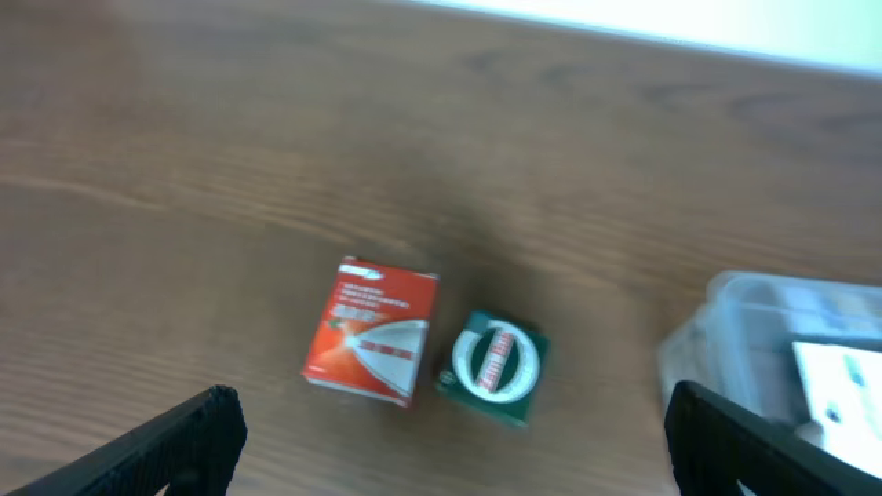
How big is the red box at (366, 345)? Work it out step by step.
True size ≈ 8.8 cm
Edges: (355, 391), (385, 267)
Size in pixels = √((385 - 355)² + (391 - 267)²) = 128 px
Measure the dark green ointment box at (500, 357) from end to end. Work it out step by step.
True size ≈ 6.3 cm
Edges: (479, 407), (515, 323)
Size in pixels = √((515 - 479)² + (407 - 323)²) = 91 px
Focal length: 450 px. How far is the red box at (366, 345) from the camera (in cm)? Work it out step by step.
Distance from the camera = focal length · true size / size in pixels = 450 · 8.8 / 128 = 30.9 cm
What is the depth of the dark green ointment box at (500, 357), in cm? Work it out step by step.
Distance from the camera = focal length · true size / size in pixels = 450 · 6.3 / 91 = 31.2 cm
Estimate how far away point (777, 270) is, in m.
0.39
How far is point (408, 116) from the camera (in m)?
0.44
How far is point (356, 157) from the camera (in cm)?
41.1
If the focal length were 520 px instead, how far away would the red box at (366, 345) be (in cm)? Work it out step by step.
Distance from the camera = focal length · true size / size in pixels = 520 · 8.8 / 128 = 35.8 cm
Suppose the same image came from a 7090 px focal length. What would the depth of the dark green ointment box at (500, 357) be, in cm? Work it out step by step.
Distance from the camera = focal length · true size / size in pixels = 7090 · 6.3 / 91 = 490.8 cm
